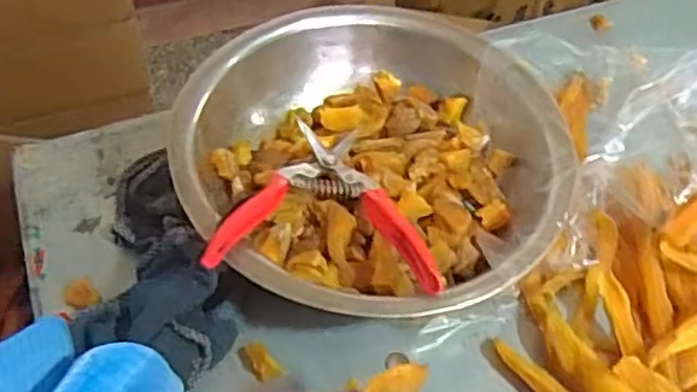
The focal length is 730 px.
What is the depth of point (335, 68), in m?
0.465
